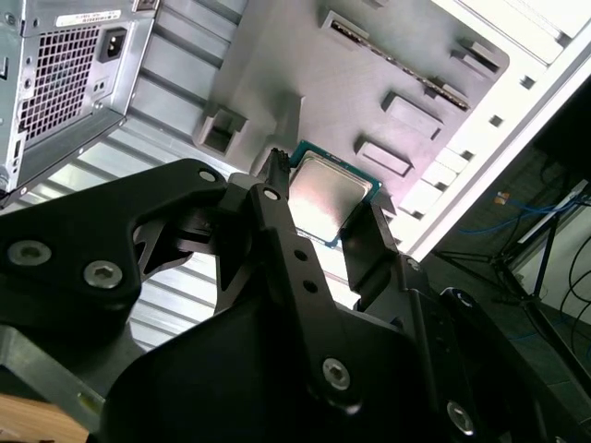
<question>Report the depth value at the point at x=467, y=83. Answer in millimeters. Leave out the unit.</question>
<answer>321</answer>
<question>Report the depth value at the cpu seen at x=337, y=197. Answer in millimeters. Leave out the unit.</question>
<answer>155</answer>
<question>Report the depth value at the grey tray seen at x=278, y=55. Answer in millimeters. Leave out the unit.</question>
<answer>314</answer>
